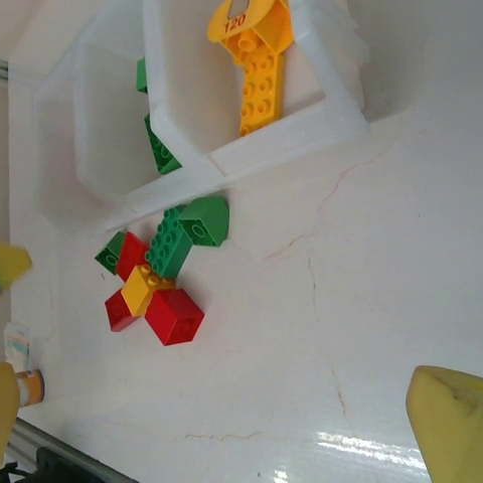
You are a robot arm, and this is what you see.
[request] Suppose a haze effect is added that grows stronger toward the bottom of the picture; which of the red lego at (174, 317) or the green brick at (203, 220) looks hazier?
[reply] the red lego
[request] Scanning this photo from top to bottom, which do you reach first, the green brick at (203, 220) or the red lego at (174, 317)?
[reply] the green brick
